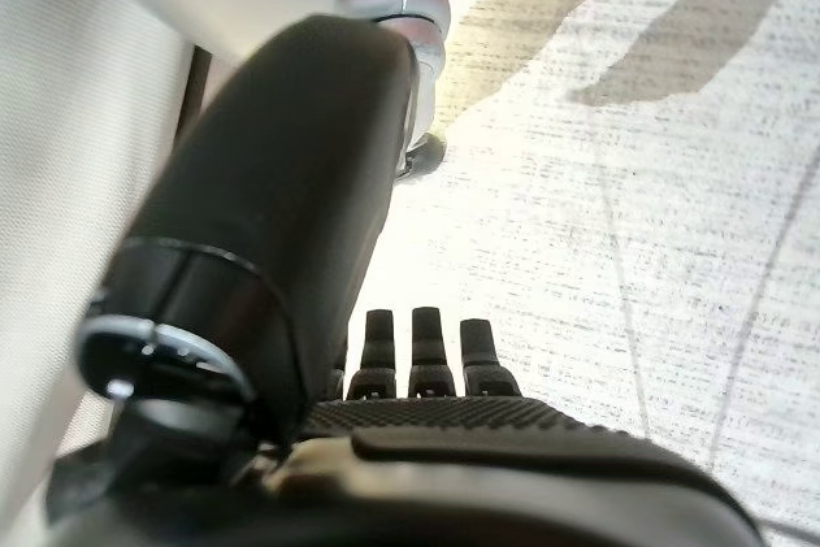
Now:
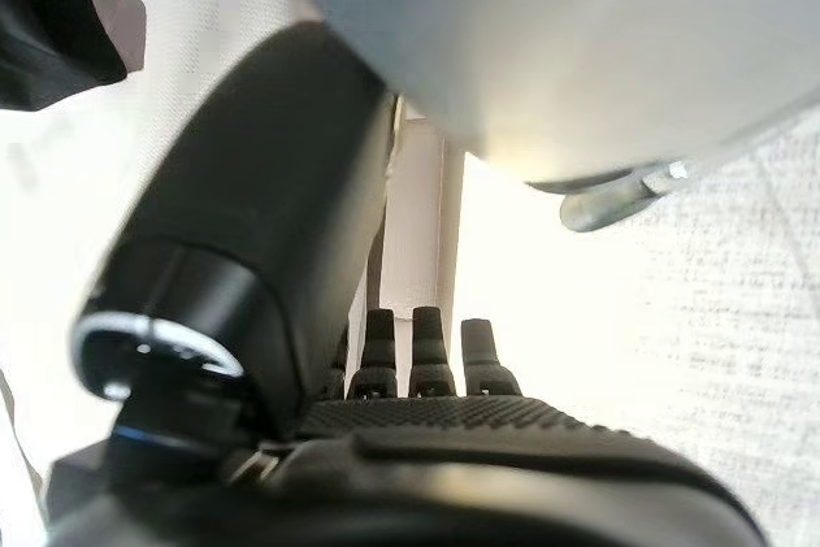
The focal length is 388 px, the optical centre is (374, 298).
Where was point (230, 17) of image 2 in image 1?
out of view
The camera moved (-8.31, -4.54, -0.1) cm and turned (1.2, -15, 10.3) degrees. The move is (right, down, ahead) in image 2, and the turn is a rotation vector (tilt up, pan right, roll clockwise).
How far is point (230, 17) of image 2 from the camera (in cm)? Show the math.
Same point in image 1: out of view, so can't triangulate
Estimated depth ~ 30.6 cm
